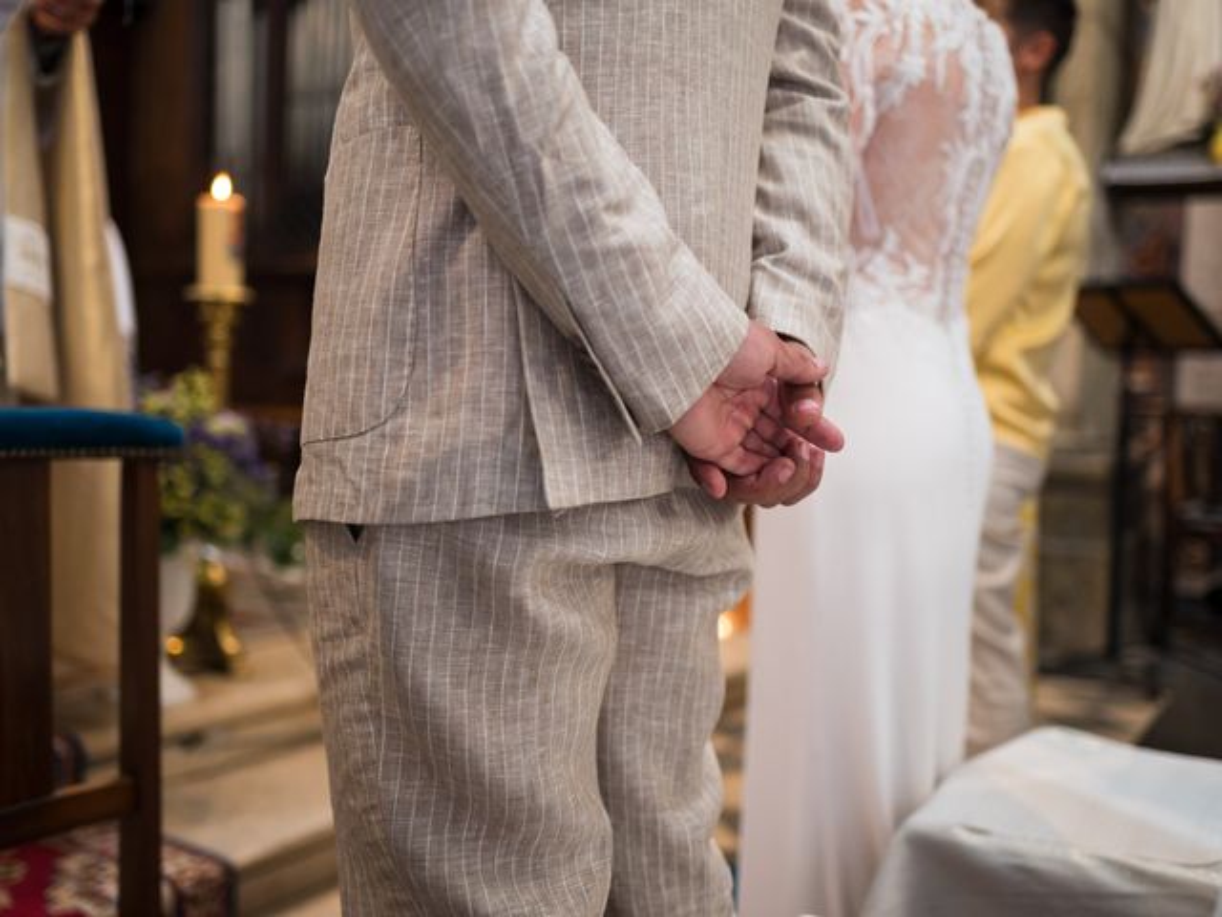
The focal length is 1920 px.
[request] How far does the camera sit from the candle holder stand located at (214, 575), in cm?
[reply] 337.9cm
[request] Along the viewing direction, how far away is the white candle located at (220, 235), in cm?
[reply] 323.3cm
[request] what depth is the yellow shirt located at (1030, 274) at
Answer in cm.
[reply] 307.3cm
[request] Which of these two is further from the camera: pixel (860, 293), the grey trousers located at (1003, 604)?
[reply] the grey trousers located at (1003, 604)
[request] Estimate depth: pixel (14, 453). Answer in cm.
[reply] 227.0cm
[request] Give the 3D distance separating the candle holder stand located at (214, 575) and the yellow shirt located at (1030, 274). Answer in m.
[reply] 1.492m
